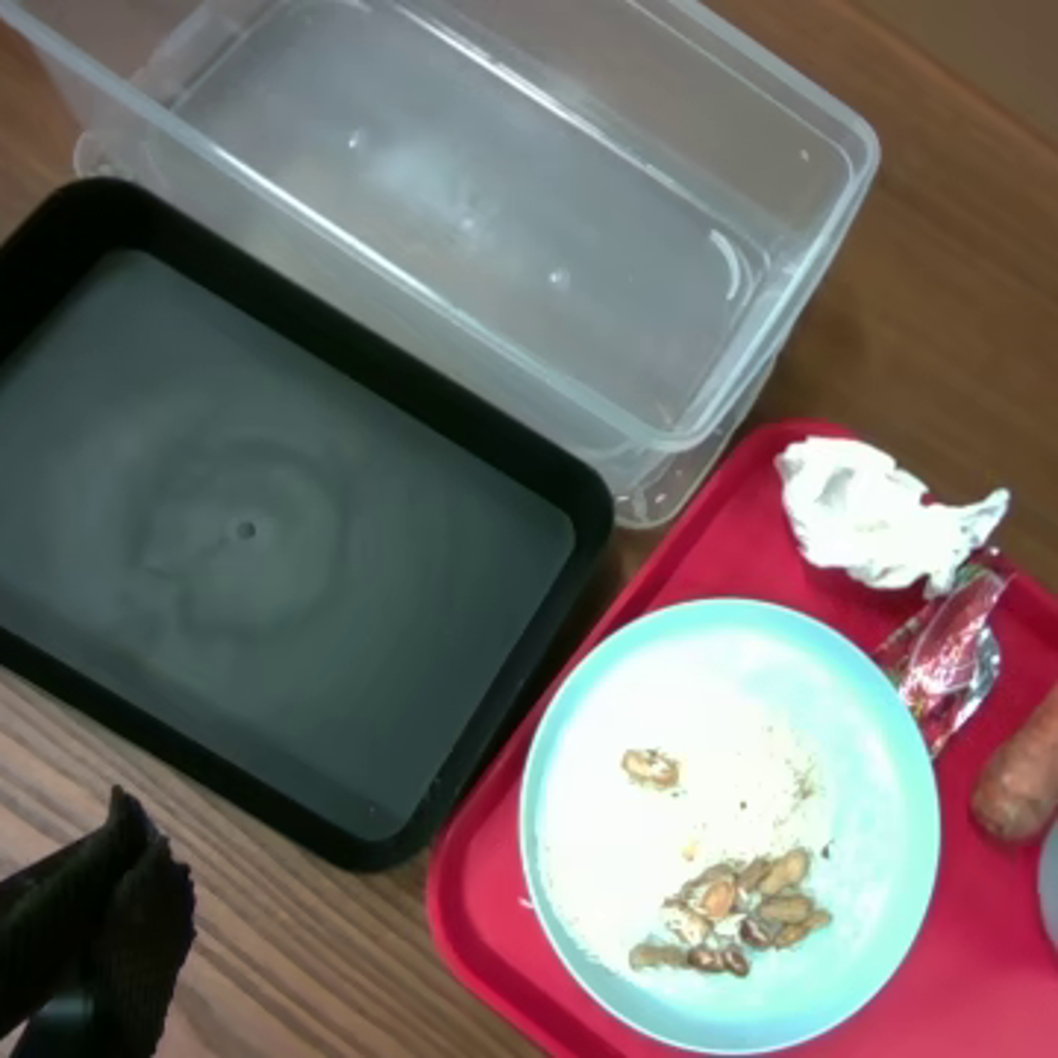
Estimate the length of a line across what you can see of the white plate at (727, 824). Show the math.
Real size ≈ 18.3 cm
Opposite edges: (521, 827), (938, 827)
Size in pixels = 938 − 521 = 417 px
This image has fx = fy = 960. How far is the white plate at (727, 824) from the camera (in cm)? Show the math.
Distance = focal length × real size ÷ size in pixels = 960 × 18.3 ÷ 417 = 42.1 cm
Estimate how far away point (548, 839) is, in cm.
39.4
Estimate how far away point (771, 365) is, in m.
0.469
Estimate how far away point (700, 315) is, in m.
0.485
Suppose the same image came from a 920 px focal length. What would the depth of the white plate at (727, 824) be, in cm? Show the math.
Distance = focal length × real size ÷ size in pixels = 920 × 18.3 ÷ 417 = 40.4 cm
